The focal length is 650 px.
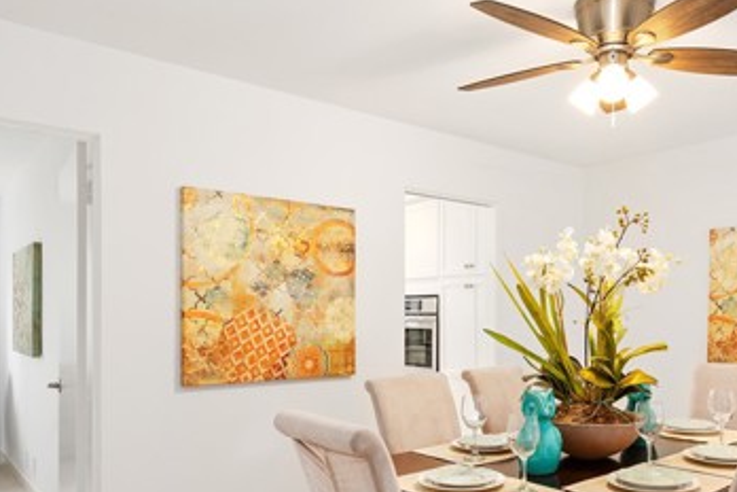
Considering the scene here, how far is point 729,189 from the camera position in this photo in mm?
3730

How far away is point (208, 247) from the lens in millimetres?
3017

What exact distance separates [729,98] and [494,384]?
1.87 meters

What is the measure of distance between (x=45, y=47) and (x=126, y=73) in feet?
0.93

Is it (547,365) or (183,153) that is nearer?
(547,365)

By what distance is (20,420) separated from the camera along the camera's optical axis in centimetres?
531

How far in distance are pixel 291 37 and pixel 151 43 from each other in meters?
0.57

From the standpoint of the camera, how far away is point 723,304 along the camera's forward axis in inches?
143

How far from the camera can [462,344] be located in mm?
4455

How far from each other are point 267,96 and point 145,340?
4.17 ft

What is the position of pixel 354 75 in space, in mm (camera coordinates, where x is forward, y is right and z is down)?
(3044, -41, -757)

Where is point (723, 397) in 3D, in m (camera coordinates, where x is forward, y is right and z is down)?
(2.07, 1.24, 0.53)

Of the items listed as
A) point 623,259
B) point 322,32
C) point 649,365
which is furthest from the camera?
point 649,365

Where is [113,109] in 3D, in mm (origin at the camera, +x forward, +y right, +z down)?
(2892, -1007, -539)

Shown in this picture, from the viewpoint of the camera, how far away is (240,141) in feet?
10.5

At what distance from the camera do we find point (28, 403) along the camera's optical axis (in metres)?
5.00

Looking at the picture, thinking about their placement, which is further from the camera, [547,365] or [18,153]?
[18,153]

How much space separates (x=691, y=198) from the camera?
155 inches

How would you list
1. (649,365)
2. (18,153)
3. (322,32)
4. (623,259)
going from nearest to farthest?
(623,259) < (322,32) < (649,365) < (18,153)

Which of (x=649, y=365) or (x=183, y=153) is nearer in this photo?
(x=183, y=153)

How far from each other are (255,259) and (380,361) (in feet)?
3.01

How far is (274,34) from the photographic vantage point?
2.68 m

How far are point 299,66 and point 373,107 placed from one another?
60 cm
